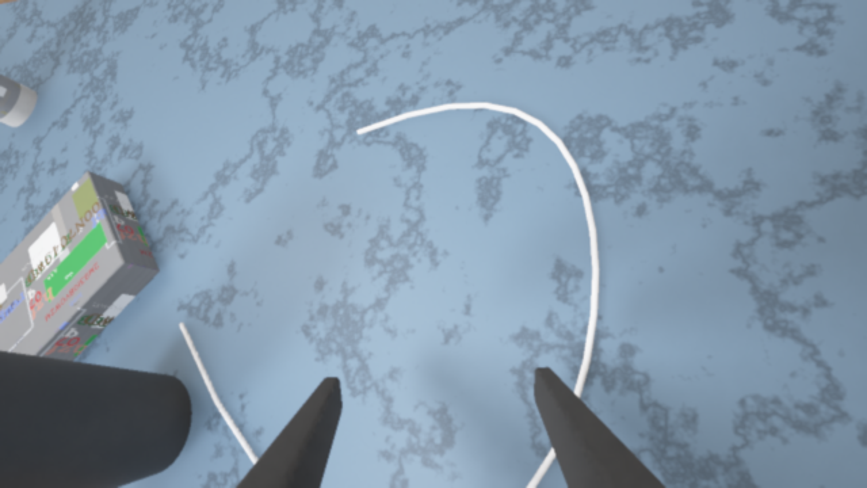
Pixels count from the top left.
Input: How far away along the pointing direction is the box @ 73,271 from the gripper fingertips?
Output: 0.151 m
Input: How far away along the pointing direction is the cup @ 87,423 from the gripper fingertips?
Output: 0.034 m
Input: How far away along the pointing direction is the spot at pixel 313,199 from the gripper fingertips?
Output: 0.133 m
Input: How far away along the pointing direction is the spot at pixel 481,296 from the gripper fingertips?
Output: 0.059 m
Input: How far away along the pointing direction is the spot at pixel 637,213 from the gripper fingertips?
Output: 0.051 m
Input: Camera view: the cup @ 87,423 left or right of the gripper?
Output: left
